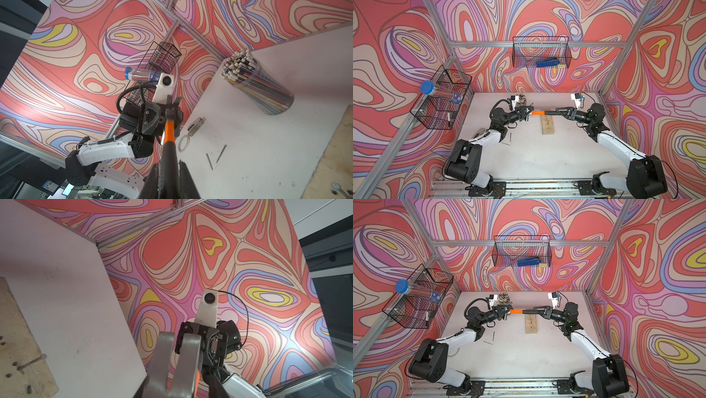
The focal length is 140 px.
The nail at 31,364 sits 27.5 centimetres from the gripper's fingertips.
